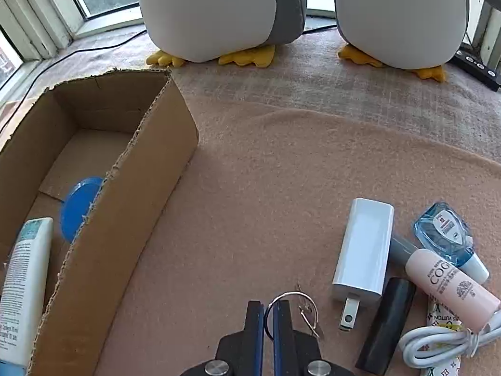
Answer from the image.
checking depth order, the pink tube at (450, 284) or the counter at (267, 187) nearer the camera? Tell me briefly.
The pink tube, it seems.
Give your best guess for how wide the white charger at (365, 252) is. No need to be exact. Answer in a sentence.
I'd estimate 23 mm.
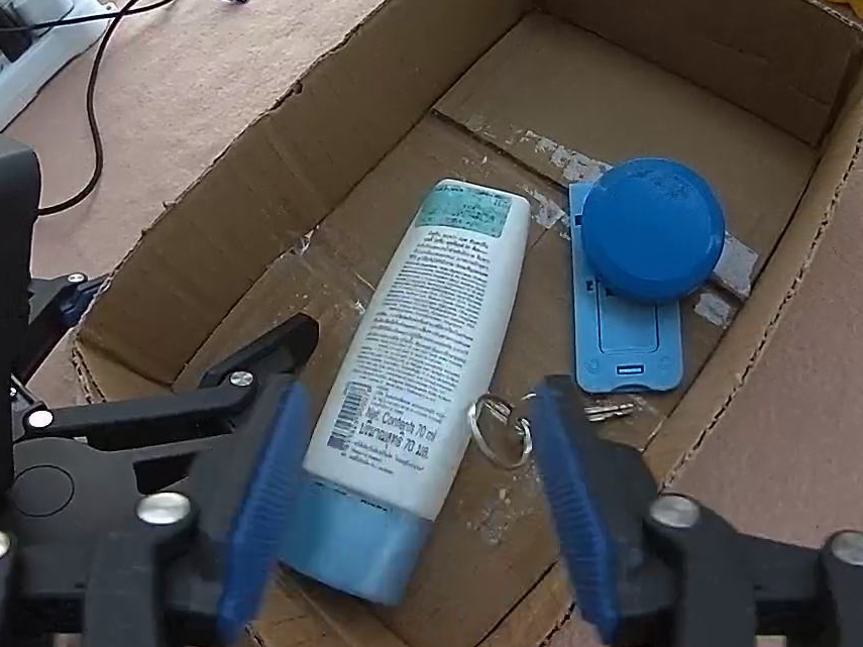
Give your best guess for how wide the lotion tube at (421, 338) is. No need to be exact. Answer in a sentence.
I'd estimate 44 mm.
